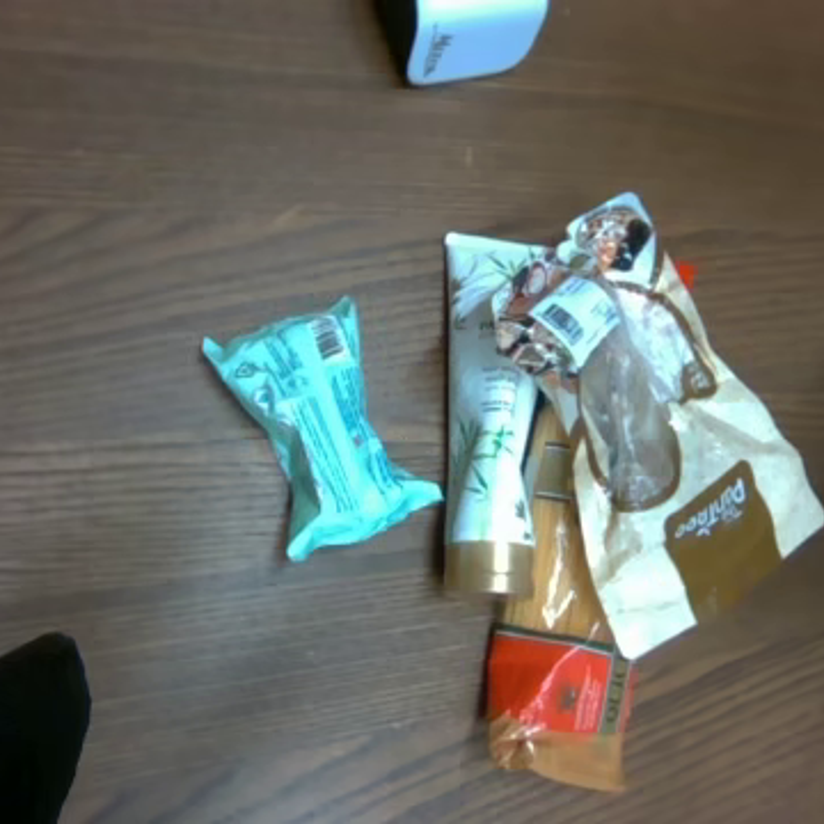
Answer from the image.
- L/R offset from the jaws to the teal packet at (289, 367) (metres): 0.087 left
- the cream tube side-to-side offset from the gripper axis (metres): 0.016 right
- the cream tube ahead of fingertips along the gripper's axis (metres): 0.294
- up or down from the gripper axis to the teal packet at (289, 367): down
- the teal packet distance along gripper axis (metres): 0.276
